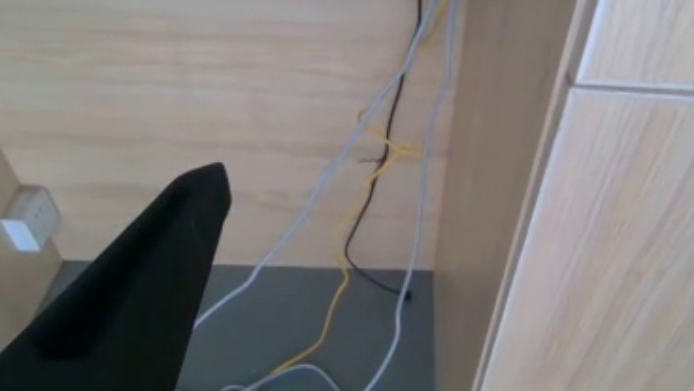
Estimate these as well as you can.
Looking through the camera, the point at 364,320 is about 113.8 centimetres away.
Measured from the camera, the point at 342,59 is 90.2 centimetres away.
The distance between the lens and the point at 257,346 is 112.2 centimetres.
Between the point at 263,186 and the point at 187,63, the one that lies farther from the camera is the point at 263,186.
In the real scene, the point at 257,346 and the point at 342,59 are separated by 52.0 centimetres, point to point.
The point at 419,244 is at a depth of 114.6 centimetres.
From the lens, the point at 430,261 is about 116.9 centimetres away.
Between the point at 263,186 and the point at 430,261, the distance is 33.1 centimetres.
